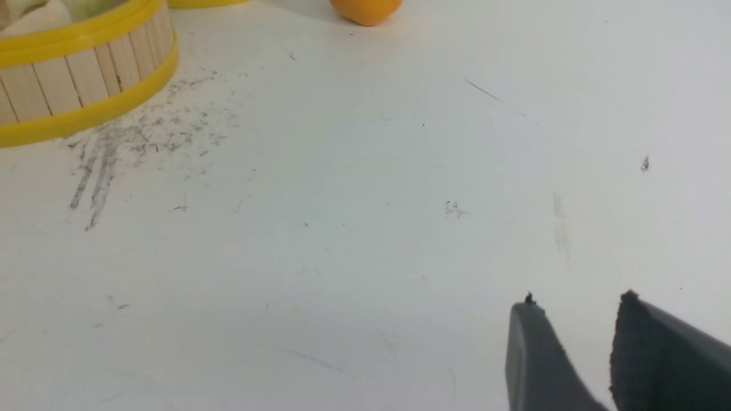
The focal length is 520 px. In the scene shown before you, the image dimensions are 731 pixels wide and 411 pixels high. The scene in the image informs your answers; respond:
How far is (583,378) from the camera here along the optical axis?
0.799 ft

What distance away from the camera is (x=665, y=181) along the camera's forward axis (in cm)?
35.8

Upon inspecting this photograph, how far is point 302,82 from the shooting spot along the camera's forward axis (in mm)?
430

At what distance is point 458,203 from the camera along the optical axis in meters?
0.331

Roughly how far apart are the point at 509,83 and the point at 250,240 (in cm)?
27.2

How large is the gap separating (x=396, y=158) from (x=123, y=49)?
0.202 m

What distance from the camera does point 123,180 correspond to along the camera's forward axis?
0.329 m

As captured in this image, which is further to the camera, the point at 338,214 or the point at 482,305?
the point at 338,214

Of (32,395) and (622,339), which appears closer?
(622,339)

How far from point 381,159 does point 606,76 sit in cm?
24.4

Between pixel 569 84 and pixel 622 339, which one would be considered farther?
pixel 569 84

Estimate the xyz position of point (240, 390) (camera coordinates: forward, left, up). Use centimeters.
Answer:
(23.1, 6.0, -7.8)

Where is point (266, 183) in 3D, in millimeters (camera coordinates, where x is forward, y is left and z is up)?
(334, 71, 21)

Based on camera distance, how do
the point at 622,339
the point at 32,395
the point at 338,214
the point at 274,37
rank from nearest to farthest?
1. the point at 622,339
2. the point at 32,395
3. the point at 338,214
4. the point at 274,37

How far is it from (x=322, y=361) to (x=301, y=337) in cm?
1.7

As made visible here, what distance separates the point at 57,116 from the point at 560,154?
1.142ft

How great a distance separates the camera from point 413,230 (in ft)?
1.017

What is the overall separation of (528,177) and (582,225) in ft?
0.169

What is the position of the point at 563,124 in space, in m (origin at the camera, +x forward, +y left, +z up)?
(0.404, -0.146, 0.071)

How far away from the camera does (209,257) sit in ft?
0.938

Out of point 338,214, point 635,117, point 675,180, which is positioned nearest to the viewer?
point 338,214

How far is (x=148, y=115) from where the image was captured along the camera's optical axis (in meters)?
0.382

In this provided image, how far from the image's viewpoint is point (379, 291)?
27.5 cm
